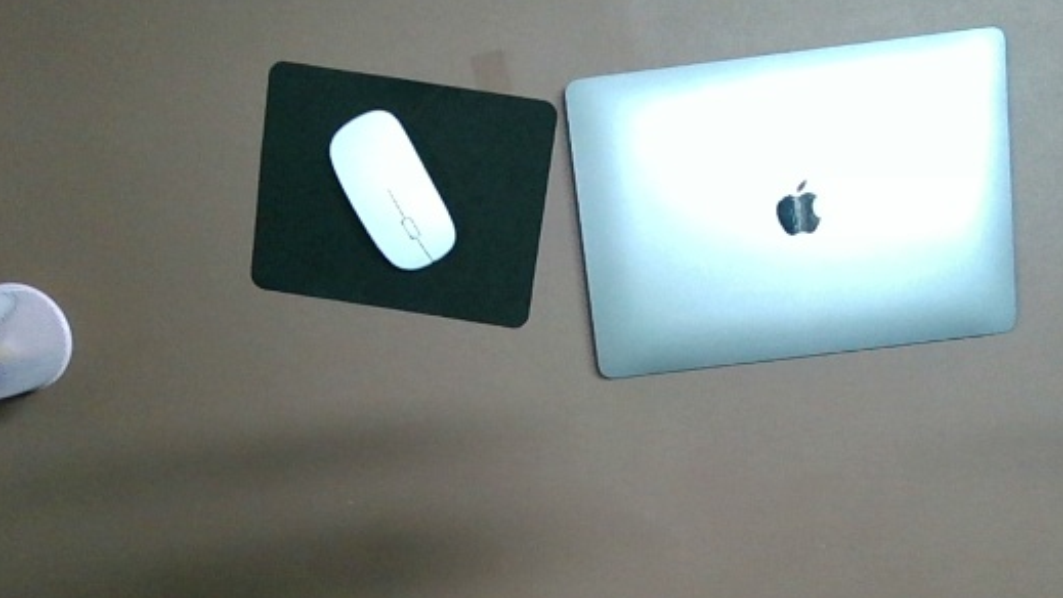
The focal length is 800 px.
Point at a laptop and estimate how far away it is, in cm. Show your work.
Location: (805, 201)
Opposite edges: (582, 229), (1008, 178)
Apparent span = √((1008 - 582)² + (229 - 178)²) = 429 px
Physical span ≈ 30.0 cm
Depth = focal length · physical span / apparent span = 800 · 30.0 / 429 = 55.9 cm
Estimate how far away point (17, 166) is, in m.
0.57
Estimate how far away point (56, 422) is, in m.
0.60
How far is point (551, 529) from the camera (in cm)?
60.6
